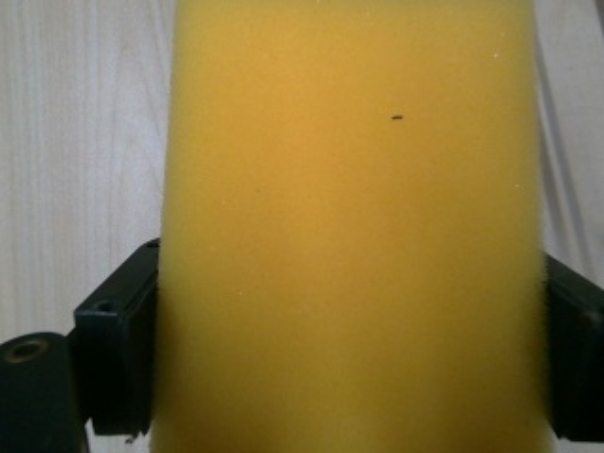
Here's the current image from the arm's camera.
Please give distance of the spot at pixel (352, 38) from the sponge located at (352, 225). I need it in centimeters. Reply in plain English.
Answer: Between the spot at pixel (352, 38) and the sponge located at (352, 225), the distance is 3.0cm.
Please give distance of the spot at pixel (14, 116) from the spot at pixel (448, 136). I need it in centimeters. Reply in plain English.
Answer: Between the spot at pixel (14, 116) and the spot at pixel (448, 136), the distance is 17.1cm.
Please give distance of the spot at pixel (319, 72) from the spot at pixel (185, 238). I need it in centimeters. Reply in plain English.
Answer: Between the spot at pixel (319, 72) and the spot at pixel (185, 238), the distance is 3.3cm.
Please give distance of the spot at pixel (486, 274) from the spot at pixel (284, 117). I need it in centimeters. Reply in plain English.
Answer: Between the spot at pixel (486, 274) and the spot at pixel (284, 117), the distance is 3.9cm.
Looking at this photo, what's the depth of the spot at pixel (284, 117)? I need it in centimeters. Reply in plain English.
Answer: From where the picture was taken, the spot at pixel (284, 117) is about 6.2cm away.
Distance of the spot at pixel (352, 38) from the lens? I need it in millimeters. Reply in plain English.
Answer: Relative to the camera, the spot at pixel (352, 38) sits at a depth of 64mm.
